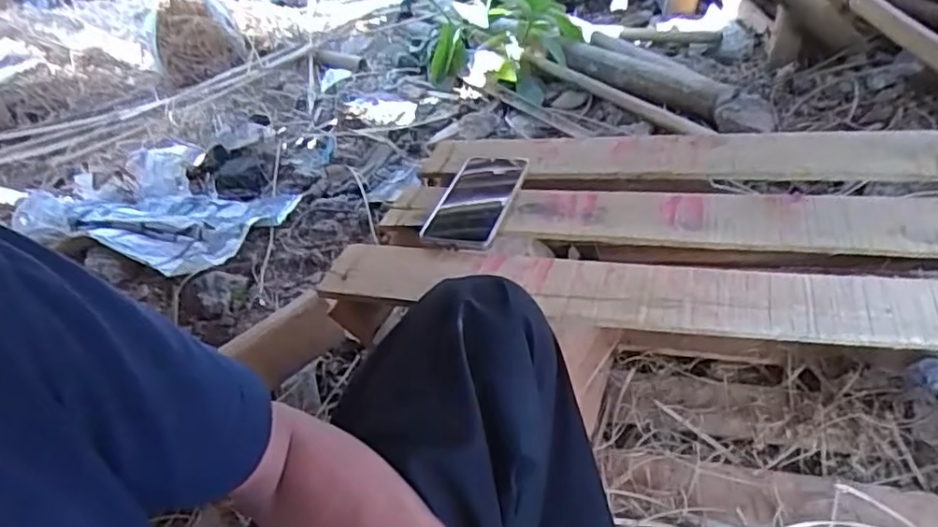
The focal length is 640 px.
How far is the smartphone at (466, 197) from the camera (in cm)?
71.6
